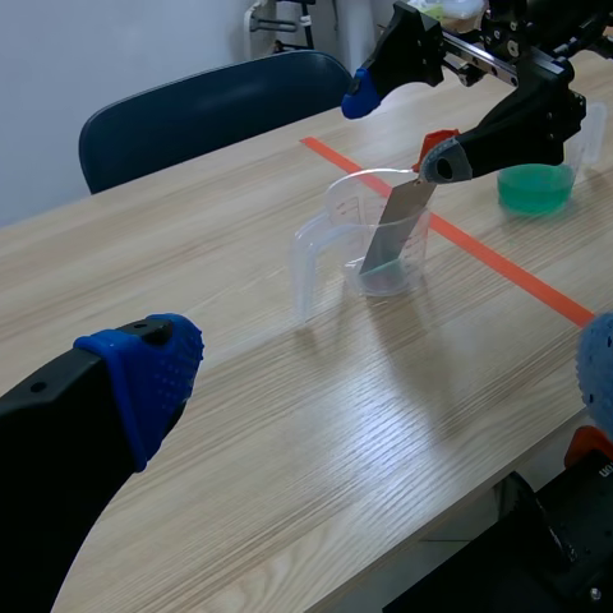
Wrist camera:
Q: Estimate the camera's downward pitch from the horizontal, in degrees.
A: 41
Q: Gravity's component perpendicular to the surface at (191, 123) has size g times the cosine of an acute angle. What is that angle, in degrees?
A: 55
